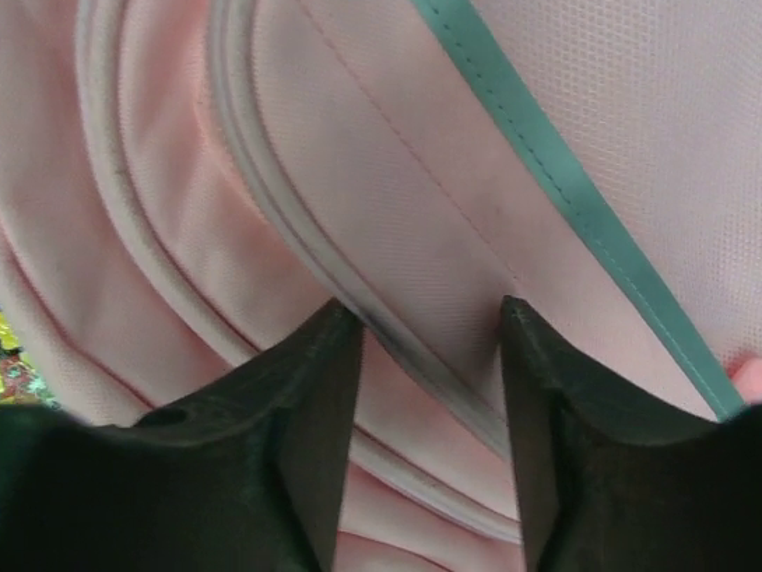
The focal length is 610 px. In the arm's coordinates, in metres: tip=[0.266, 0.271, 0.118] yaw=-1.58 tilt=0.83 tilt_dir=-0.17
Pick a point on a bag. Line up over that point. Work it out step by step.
Bag: at (418, 109)
Going straight down, the gripper lands at: (428, 306)
Gap right in the image ~ -0.004 m
Gap up in the image ~ 0.045 m
Image right, in the arm's axes = (cos(yaw), sin(yaw)) = (cos(-1.58), sin(-1.58)) = (-0.009, -1.000)
Image up, in the arm's axes = (-sin(yaw), cos(yaw)) = (1.000, -0.009)
Move = gap right * image right + gap up * image up = -0.004 * (-0.009, -1.000) + 0.045 * (1.000, -0.009) = (0.045, 0.004) m
New position = tip + move = (0.266, 0.271) + (0.045, 0.004) = (0.311, 0.275) m
Distance to move = sqrt(0.045**2 + 0.004**2) = 0.045 m
Lined up before moving (within 0.02 m)? 0.045 >= 0.02, so no
